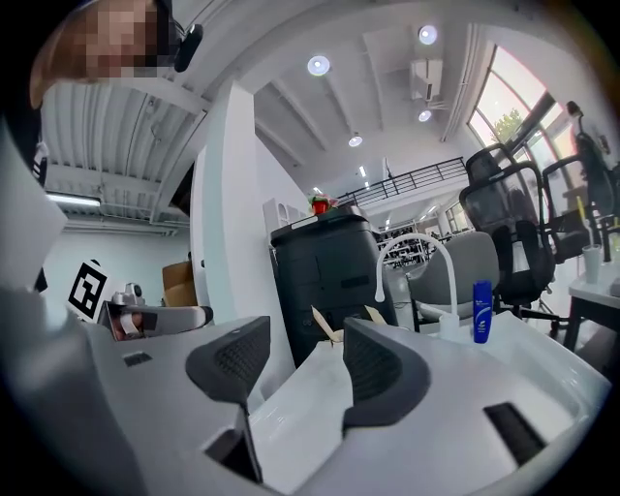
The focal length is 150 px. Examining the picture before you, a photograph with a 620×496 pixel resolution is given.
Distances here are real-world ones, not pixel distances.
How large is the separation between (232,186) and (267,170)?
7.958 feet

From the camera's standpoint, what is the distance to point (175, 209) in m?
2.311

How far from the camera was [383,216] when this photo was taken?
5.565 meters

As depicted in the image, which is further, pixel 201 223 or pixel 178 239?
pixel 178 239

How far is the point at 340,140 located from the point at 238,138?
5910 mm

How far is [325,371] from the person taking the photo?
34.2 cm

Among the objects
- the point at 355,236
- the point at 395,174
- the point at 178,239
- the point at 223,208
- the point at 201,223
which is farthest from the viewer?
the point at 395,174

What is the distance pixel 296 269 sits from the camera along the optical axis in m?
0.710

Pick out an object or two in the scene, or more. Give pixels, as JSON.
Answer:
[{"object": "white curved faucet", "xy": [449, 275]}, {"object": "blue bottle", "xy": [481, 311]}]

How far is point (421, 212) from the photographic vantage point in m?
5.349

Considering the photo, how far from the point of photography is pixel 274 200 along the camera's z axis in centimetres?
211.1

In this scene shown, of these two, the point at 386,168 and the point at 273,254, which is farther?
the point at 386,168

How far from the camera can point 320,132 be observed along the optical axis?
475.8 cm

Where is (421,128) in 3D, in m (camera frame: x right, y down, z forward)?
(4.228, -4.408, 3.769)

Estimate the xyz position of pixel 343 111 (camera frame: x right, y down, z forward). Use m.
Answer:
(1.158, -4.534, 3.860)

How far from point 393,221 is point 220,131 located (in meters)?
6.781

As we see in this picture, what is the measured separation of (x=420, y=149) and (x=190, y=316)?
714.5 centimetres

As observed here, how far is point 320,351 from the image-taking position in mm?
461
